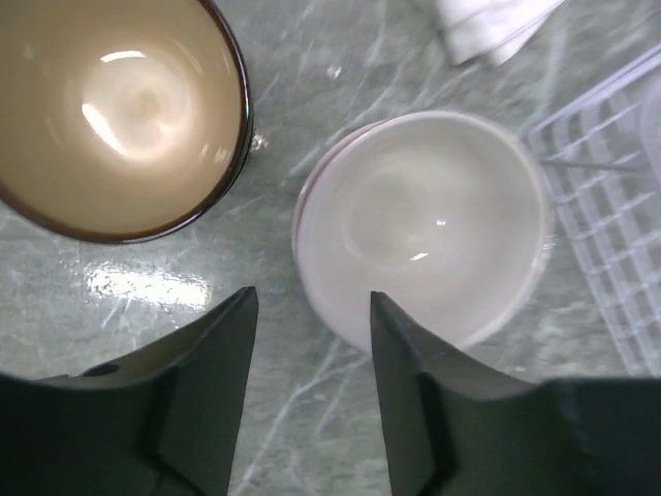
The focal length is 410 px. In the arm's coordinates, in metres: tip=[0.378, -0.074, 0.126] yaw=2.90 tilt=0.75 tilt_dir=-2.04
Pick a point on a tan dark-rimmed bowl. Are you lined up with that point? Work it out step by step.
Tan dark-rimmed bowl: at (35, 157)
Where the gripper would land, going straight down: (301, 279)
Offset right in the picture: about -0.111 m
Offset up in the picture: about 0.053 m
Picture right, in the arm's axes = (cos(yaw), sin(yaw)) = (cos(2.90), sin(2.90)) = (-0.971, 0.239)
Picture up, in the arm's axes = (-sin(yaw), cos(yaw)) = (-0.239, -0.971)
Move = offset right * picture right + offset up * picture up = -0.111 * (-0.971, 0.239) + 0.053 * (-0.239, -0.971) = (0.095, -0.078) m
New position = tip + move = (0.378, -0.074) + (0.095, -0.078) = (0.473, -0.152) m
Distance to move = sqrt(0.095^2 + (-0.078)^2) = 0.123 m
Lined up (within 0.02 m)? 0.123 >= 0.02, so no
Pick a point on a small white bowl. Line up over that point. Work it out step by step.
Small white bowl: at (426, 209)
Where the gripper would land, going straight down: (301, 279)
Offset right in the picture: about 0.076 m
Offset up in the picture: about 0.029 m
Picture right, in the arm's axes = (cos(yaw), sin(yaw)) = (cos(2.90), sin(2.90)) = (-0.971, 0.239)
Picture up, in the arm's axes = (-sin(yaw), cos(yaw)) = (-0.239, -0.971)
Move = offset right * picture right + offset up * picture up = 0.076 * (-0.971, 0.239) + 0.029 * (-0.239, -0.971) = (-0.081, -0.010) m
New position = tip + move = (0.378, -0.074) + (-0.081, -0.010) = (0.297, -0.084) m
Distance to move = sqrt((-0.081)^2 + (-0.010)^2) = 0.082 m
Already lined up (within 0.02 m)? 0.082 >= 0.02, so no
